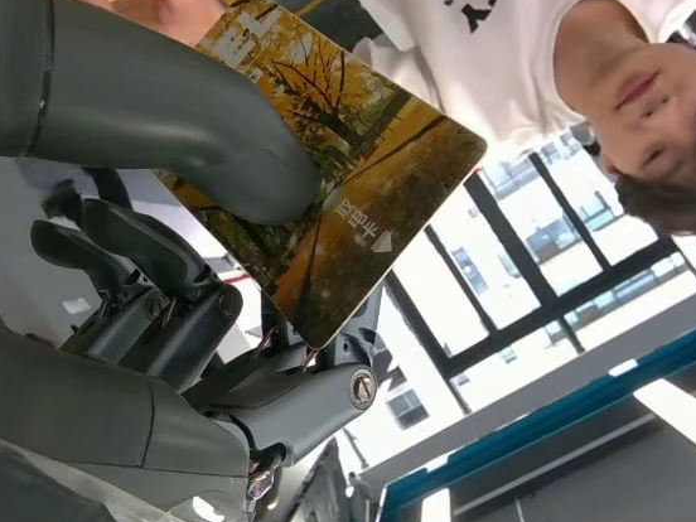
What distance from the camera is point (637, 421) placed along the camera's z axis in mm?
3770

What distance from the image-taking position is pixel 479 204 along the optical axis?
4.944 metres

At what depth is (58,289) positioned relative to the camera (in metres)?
1.024

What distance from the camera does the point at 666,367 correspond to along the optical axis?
12.633 ft

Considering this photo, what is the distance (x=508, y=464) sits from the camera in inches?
153.32

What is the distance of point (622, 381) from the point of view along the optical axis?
3.855m

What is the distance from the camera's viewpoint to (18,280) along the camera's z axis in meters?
0.958

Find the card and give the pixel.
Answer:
(343, 187)
